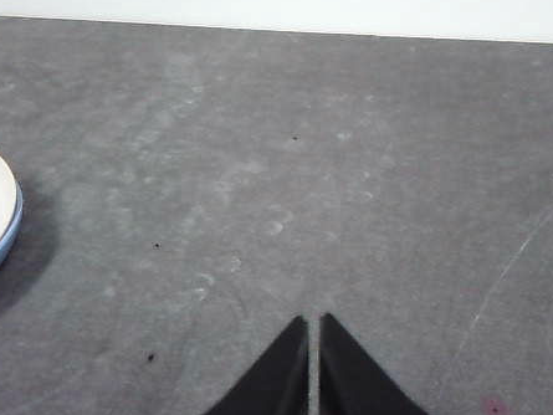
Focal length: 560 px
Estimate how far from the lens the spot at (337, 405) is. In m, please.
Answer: about 0.093 m
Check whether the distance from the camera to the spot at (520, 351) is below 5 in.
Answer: no
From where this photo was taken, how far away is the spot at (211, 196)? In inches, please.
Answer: about 15.2 in
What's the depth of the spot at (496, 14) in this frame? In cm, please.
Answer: about 63.0 cm
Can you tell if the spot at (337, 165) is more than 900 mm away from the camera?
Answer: no
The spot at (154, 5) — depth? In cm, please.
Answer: about 69.5 cm
